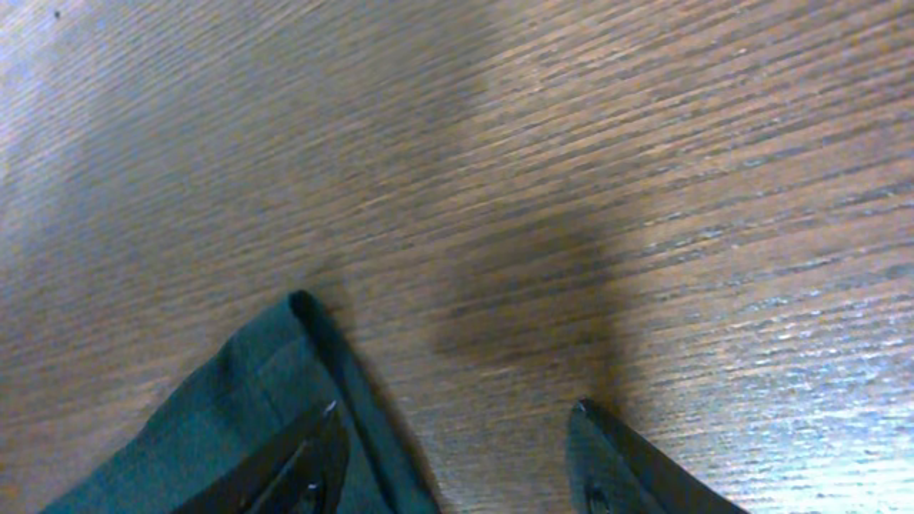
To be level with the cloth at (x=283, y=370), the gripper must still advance 0.028 m.
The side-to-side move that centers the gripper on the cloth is 0.046 m to the left.
